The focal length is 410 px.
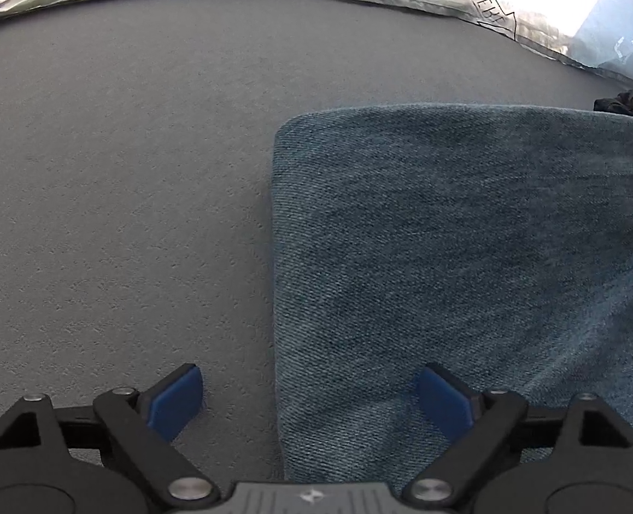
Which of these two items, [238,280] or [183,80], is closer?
[238,280]

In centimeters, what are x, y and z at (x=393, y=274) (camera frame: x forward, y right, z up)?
(14.9, 2.8, -0.6)

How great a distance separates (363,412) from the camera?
133 millimetres

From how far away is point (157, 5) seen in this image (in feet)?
0.884

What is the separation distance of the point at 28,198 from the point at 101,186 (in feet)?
0.139

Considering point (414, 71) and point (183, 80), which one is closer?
point (183, 80)

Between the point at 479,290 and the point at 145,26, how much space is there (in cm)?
28.7

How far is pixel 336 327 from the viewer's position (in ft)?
0.466

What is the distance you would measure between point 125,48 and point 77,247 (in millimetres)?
162

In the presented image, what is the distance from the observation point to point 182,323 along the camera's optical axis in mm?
159

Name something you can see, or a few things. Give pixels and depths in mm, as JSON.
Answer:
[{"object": "folded jeans", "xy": [502, 258], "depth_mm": 156}]

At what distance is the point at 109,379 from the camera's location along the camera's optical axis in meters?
0.142

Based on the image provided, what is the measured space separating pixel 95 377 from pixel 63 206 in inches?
3.47

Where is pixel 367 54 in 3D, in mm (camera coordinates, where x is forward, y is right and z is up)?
(278, 39, 152)

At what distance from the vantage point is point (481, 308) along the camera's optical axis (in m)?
0.153

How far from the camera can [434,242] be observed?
0.499 feet

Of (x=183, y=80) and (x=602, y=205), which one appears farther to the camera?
(x=183, y=80)

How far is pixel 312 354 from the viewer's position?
13.8 cm
